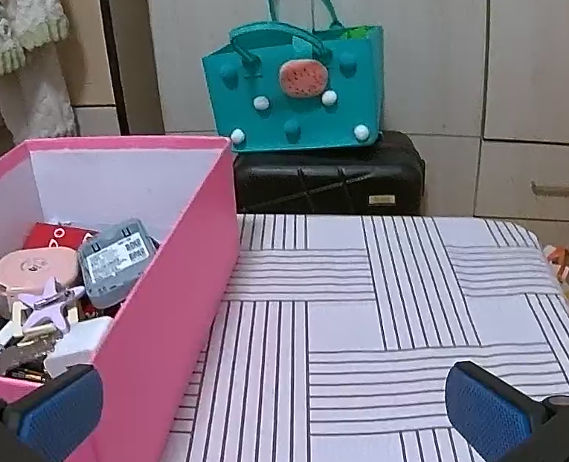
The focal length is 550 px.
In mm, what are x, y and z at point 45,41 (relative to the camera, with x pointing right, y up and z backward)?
(-541, 435, -1134)

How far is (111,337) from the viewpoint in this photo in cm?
24.0

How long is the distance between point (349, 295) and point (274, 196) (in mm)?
602

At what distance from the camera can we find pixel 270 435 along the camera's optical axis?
1.059 feet

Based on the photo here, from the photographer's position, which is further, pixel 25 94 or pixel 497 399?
pixel 25 94

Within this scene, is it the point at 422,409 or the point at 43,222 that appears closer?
the point at 422,409

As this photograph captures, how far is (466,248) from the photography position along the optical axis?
504mm

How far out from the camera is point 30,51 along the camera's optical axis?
119.4 cm

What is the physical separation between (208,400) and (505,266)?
0.292 m

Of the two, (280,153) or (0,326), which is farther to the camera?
(280,153)

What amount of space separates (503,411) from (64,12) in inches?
56.05

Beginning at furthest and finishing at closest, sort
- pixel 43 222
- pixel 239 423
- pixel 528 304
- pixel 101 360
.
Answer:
1. pixel 43 222
2. pixel 528 304
3. pixel 239 423
4. pixel 101 360

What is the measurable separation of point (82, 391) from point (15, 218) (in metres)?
0.412

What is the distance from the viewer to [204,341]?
38.6 centimetres

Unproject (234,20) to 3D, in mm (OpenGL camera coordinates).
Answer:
(-103, 443, -1106)

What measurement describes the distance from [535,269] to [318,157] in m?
0.612

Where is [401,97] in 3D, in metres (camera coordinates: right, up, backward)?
(0.247, 0.282, -1.134)

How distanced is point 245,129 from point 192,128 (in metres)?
0.252

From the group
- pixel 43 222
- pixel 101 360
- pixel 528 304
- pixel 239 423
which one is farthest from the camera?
pixel 43 222

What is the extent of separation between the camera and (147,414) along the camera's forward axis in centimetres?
28.2

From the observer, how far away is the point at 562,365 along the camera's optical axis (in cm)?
36.0

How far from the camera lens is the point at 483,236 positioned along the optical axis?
52.3 cm

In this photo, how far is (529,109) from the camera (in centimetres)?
109.2
